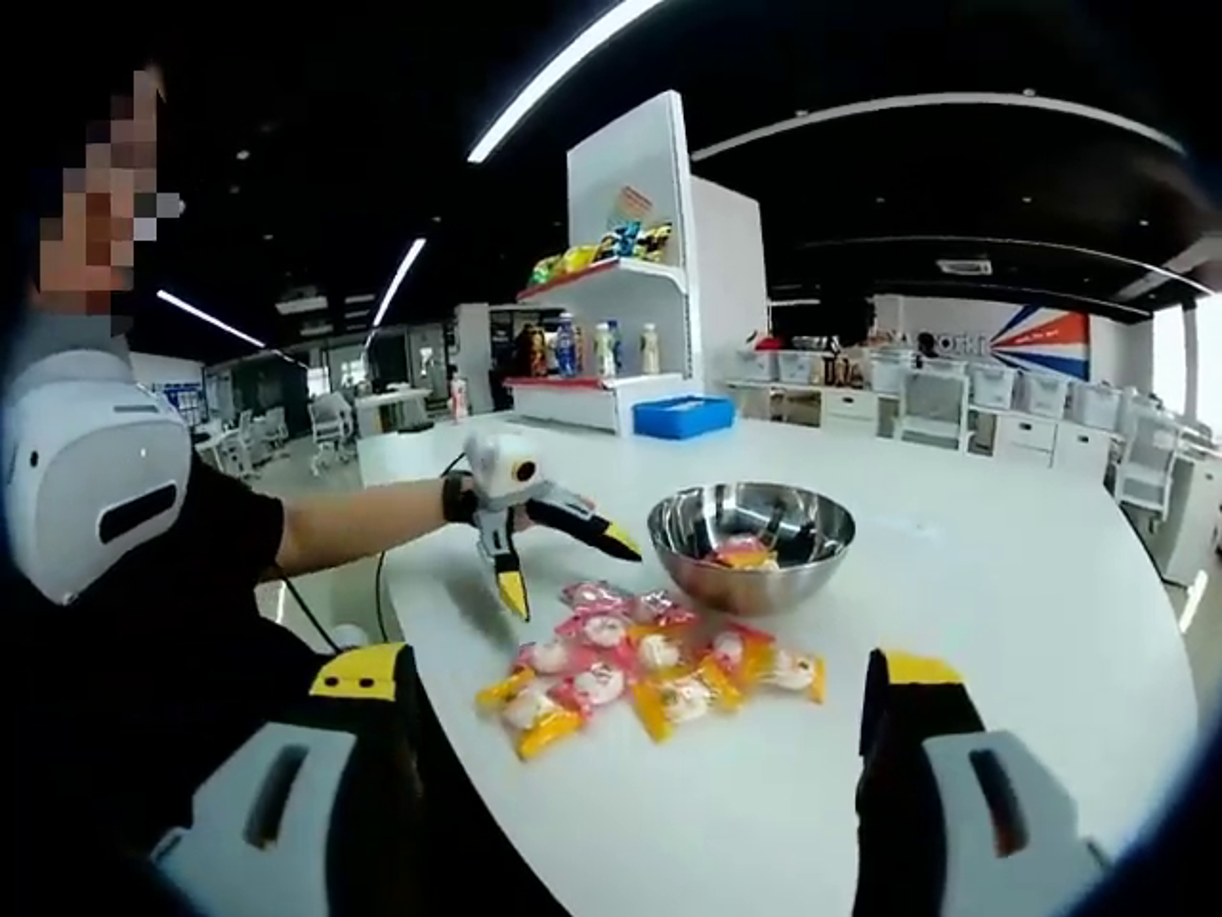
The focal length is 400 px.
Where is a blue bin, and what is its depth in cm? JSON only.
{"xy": [676, 419], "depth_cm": 107.9}
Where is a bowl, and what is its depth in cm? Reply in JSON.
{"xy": [799, 524], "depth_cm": 38.5}
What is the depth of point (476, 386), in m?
7.06
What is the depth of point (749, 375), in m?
2.93
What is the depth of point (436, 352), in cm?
655.3
